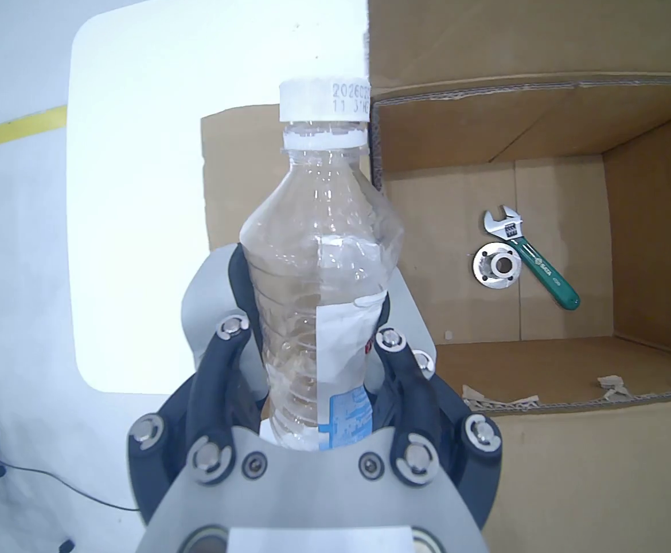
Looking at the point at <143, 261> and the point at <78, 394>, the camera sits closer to the point at <143, 261>.
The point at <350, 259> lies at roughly 9.2 cm from the camera.
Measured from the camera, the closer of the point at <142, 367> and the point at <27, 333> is the point at <142, 367>.
